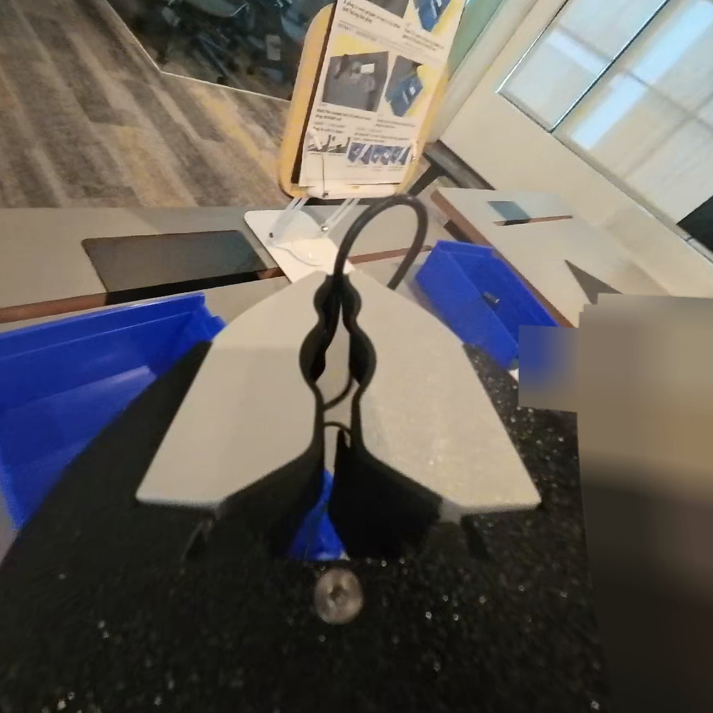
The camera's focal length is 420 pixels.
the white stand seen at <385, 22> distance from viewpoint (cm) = 49.0
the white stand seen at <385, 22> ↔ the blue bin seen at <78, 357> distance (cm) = 53.7
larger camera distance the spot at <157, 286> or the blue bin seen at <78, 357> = spot at <157, 286>
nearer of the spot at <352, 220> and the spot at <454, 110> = spot at <352, 220>
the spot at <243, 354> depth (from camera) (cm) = 9.1
